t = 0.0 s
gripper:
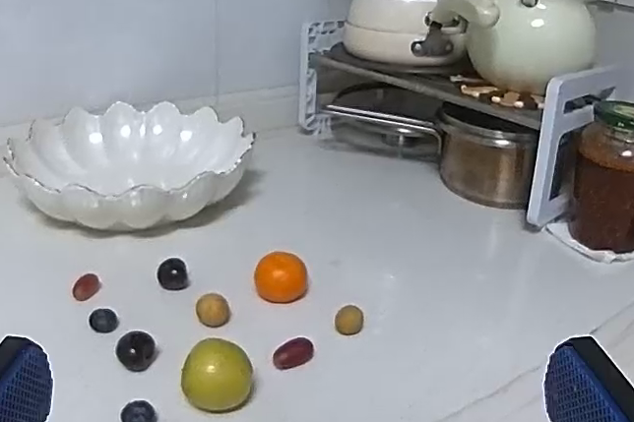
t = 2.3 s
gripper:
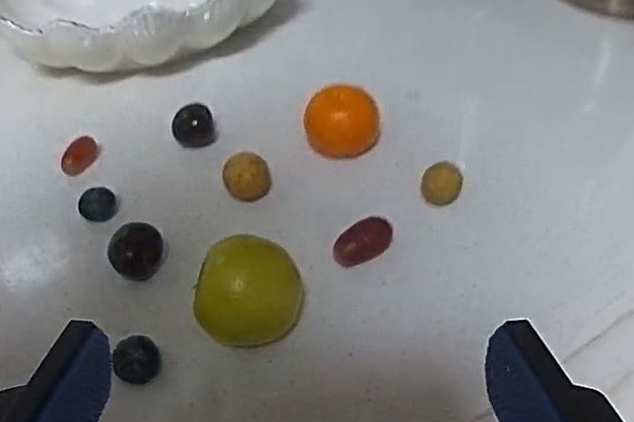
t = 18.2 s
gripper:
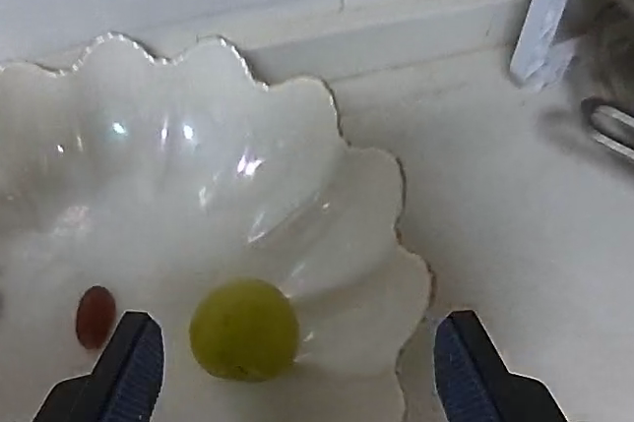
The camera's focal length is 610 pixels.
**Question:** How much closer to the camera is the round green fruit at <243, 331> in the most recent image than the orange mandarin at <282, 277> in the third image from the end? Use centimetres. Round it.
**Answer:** 24 centimeters.

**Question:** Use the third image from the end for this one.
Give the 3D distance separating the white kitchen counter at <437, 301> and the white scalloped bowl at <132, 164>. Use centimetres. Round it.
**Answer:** About 42 centimeters.

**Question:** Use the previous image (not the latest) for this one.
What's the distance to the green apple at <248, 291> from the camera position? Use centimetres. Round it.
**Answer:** About 24 centimeters.

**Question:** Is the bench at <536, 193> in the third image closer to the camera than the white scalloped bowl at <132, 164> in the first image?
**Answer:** Yep.

